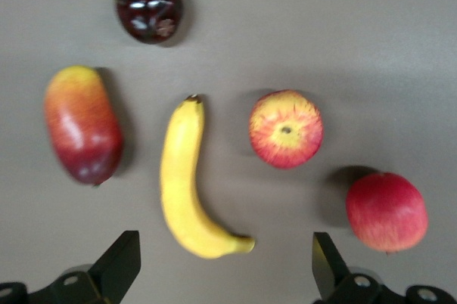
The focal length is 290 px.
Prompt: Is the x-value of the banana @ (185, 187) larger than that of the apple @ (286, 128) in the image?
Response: no

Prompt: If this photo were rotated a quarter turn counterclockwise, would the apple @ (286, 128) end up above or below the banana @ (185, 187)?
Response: above

